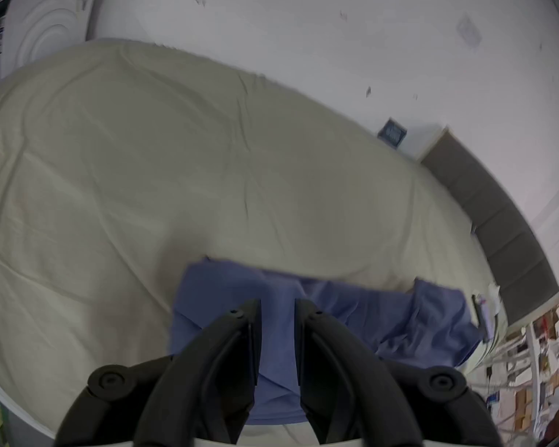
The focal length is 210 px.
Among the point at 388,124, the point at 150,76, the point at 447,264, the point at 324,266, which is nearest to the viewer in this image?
the point at 324,266

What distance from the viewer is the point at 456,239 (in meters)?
0.593

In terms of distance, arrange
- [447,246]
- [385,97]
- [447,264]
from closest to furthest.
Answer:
[447,264] → [447,246] → [385,97]

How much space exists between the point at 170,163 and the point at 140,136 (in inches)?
3.07

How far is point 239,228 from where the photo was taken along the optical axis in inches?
9.22

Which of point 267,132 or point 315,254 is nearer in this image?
point 315,254

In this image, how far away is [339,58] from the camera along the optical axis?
0.785 metres

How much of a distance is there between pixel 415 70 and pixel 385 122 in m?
0.380

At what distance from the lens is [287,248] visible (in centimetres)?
24.8

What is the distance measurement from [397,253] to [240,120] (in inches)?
15.91

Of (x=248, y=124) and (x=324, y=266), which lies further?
(x=248, y=124)

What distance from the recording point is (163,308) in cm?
15.0

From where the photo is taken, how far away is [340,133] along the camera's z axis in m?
0.647

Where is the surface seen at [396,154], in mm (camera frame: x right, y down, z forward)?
(581, -337, 886)

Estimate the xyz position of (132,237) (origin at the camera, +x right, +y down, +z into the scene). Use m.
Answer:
(-0.143, 0.016, 0.170)

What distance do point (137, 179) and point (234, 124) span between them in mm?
229

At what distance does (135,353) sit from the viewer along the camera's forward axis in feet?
0.384

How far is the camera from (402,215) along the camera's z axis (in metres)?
0.463

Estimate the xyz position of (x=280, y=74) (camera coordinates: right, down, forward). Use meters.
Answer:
(0.006, -0.744, 0.863)

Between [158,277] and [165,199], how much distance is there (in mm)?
92

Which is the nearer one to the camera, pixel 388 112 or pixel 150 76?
pixel 150 76

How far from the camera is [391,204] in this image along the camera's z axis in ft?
1.518

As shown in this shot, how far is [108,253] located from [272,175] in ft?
0.812
